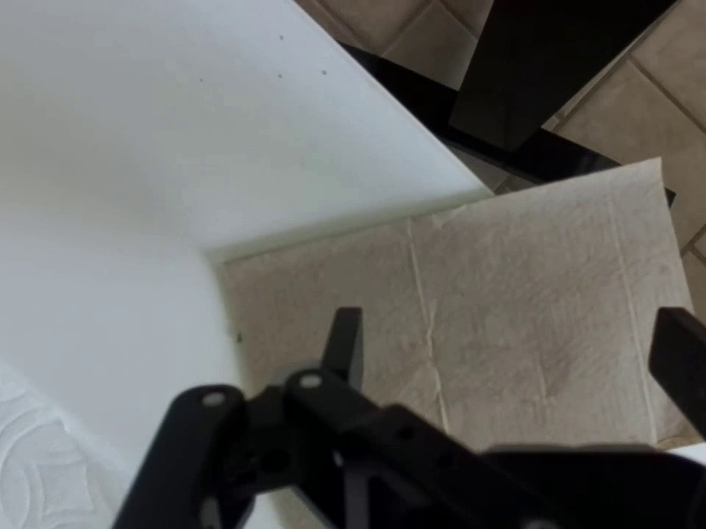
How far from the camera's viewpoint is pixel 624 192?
190 millimetres

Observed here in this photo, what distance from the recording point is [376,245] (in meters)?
0.20

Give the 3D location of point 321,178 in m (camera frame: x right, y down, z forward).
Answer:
(-0.011, -0.031, 0.198)

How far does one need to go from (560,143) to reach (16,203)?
776mm

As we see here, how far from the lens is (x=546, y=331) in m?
0.19

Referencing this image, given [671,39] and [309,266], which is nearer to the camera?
[309,266]

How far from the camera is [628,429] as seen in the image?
19.0 centimetres

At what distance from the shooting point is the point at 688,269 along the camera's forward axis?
86.9 centimetres

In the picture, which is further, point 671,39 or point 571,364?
point 671,39

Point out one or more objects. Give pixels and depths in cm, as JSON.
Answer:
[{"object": "table", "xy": [151, 140], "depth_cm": 20.2}, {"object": "brown paper", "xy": [518, 309], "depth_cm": 19.2}]

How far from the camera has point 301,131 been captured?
0.20m

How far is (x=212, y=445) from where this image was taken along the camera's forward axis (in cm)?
9.6

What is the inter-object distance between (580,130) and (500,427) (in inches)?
31.77

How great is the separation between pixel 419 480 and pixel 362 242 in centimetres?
12.4

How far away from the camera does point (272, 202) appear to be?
199 mm

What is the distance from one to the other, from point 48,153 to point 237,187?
68mm

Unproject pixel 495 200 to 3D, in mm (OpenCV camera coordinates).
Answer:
(52, -23, 192)
